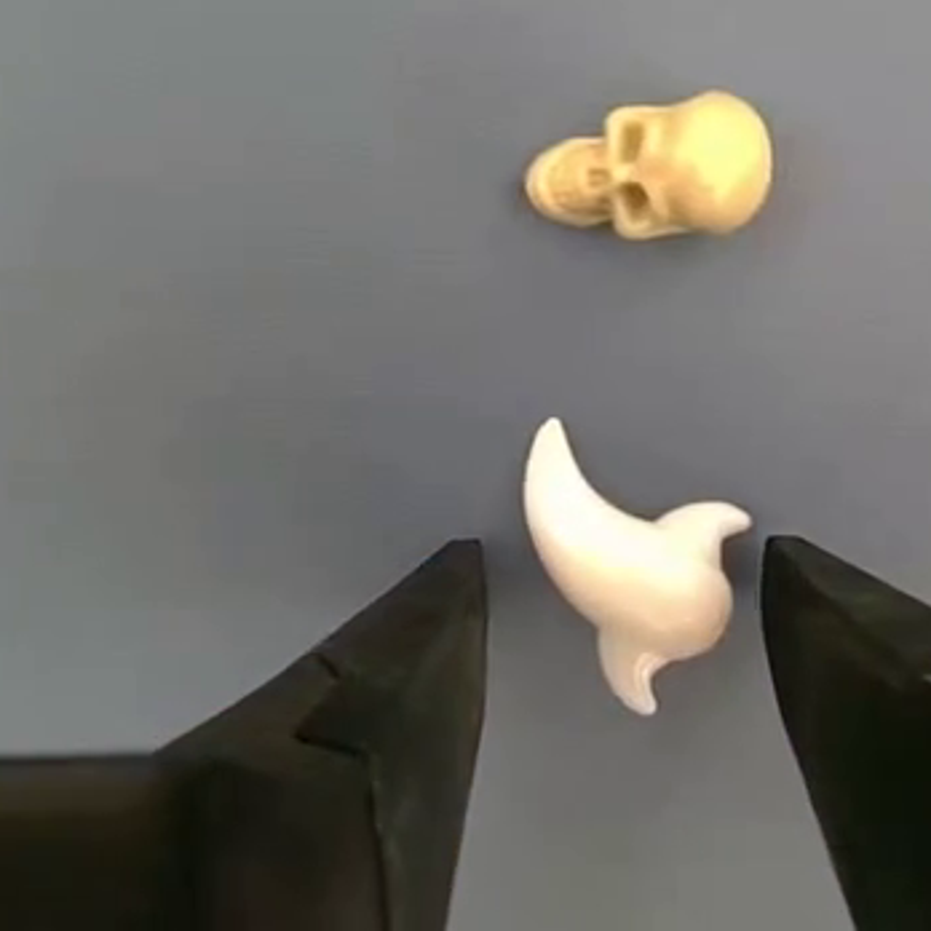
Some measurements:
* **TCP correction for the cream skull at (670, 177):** 0.3 cm right; 5.0 cm up
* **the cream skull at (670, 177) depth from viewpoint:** 8.6 cm
